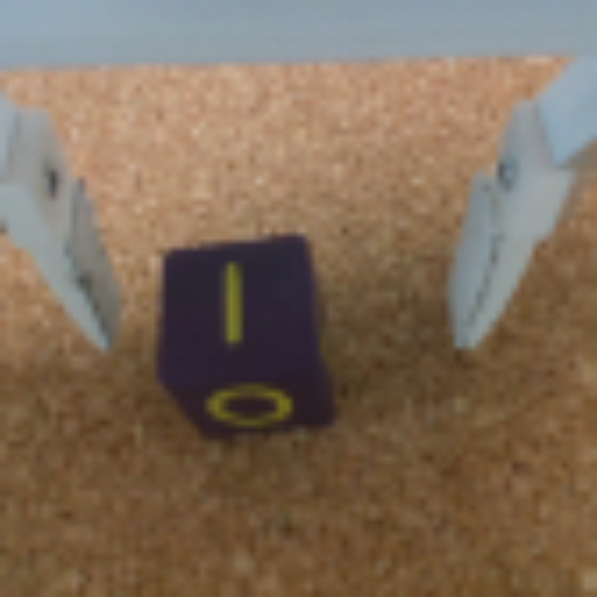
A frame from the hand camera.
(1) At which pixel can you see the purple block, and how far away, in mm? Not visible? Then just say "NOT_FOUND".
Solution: (245, 337), 154 millimeters
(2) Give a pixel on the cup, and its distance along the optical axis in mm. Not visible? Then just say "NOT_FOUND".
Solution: NOT_FOUND
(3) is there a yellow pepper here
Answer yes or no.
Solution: no
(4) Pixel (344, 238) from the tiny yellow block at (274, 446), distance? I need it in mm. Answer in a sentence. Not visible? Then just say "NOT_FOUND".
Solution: NOT_FOUND
